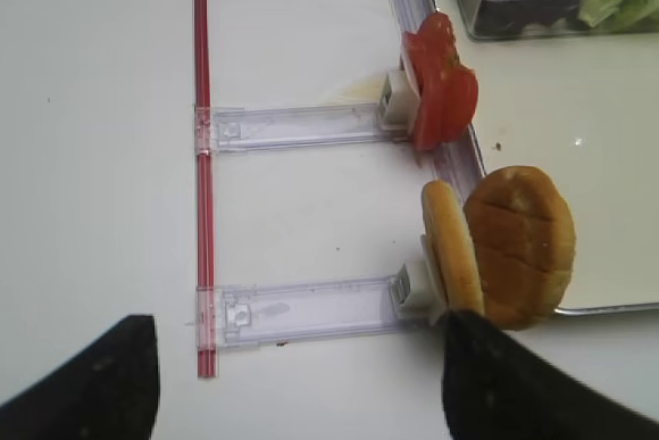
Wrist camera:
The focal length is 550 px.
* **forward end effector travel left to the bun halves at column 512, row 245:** 6 in
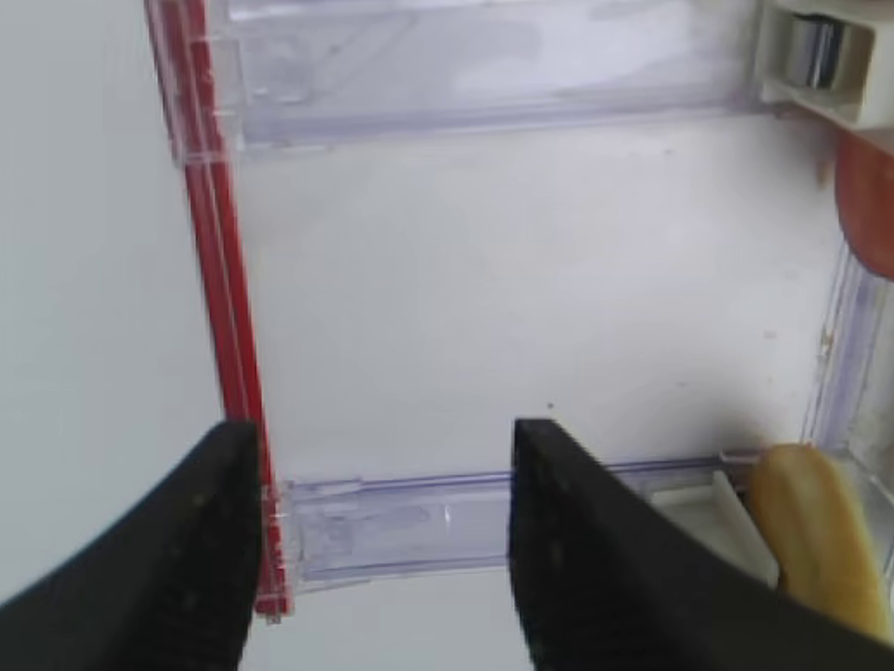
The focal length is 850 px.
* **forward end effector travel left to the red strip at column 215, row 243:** 4 in
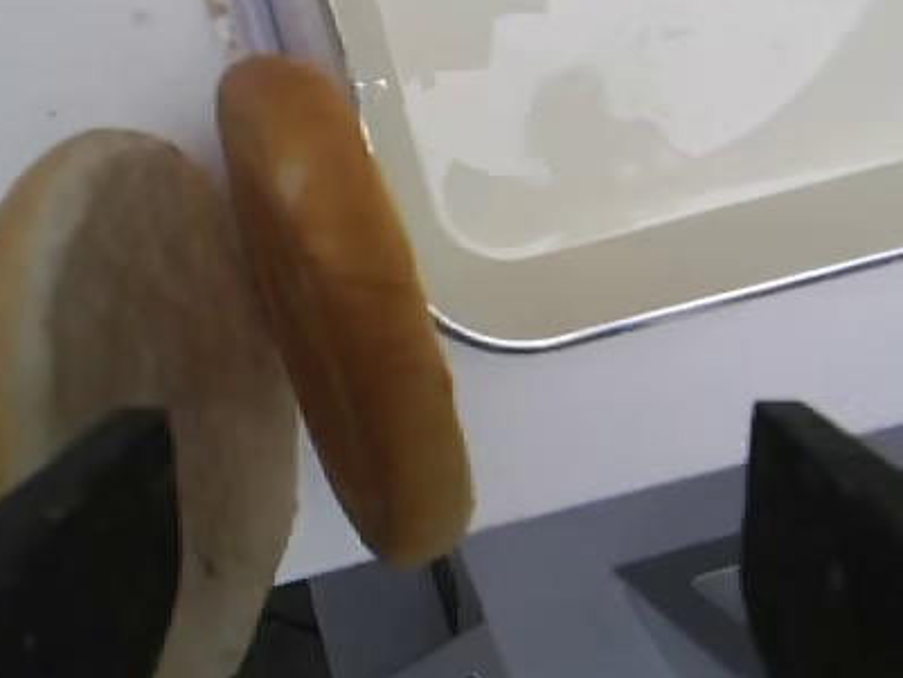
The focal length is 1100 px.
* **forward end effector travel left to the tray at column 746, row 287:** 4 in
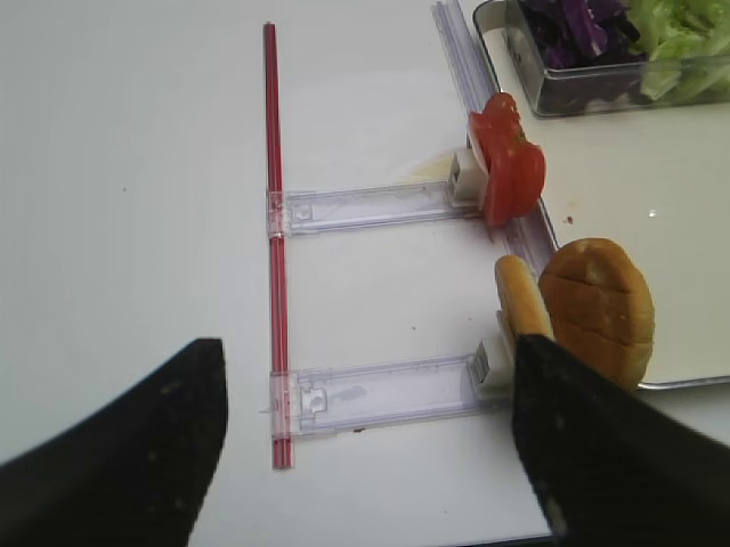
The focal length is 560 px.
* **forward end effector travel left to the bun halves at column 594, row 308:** 6 in
